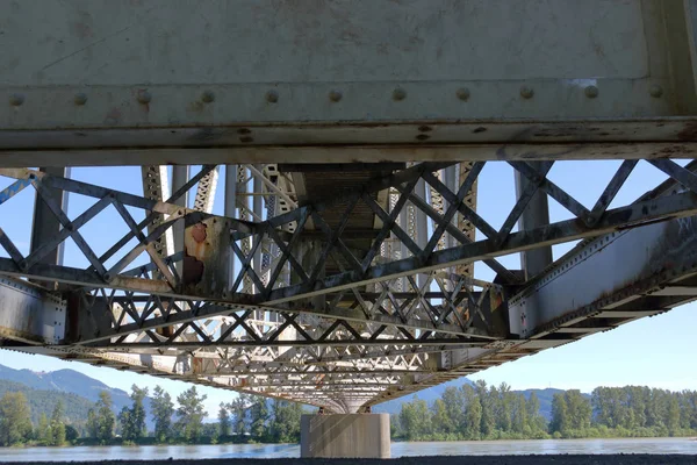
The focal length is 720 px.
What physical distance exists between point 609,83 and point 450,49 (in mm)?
1028

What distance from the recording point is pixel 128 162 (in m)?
5.13

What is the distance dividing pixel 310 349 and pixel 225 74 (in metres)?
19.7

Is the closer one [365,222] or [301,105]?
[301,105]

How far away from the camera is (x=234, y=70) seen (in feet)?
15.4

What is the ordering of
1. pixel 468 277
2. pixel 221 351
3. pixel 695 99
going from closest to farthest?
1. pixel 695 99
2. pixel 468 277
3. pixel 221 351

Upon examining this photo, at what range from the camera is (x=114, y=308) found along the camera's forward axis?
15.8m

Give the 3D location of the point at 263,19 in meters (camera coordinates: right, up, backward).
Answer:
(-0.56, 1.41, -4.78)

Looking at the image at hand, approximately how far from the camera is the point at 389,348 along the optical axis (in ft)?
76.1

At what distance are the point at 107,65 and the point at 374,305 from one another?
9.99 metres

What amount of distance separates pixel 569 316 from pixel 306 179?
214 inches

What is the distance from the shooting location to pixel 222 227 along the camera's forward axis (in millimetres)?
10695

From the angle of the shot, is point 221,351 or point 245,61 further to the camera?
point 221,351

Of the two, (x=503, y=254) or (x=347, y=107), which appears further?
(x=503, y=254)

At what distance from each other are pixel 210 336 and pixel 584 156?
44.6 feet

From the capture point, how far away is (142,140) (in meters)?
4.74

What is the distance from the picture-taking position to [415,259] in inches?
340

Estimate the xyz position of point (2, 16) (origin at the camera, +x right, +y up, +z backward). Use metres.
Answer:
(-2.30, 1.44, -4.82)

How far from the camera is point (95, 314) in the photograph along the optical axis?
15.5 m

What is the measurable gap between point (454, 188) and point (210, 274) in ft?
27.2

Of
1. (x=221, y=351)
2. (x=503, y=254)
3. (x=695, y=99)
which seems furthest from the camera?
(x=221, y=351)

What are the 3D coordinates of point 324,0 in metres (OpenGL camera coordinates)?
(-0.16, 1.53, -4.79)

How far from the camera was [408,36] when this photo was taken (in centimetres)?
472
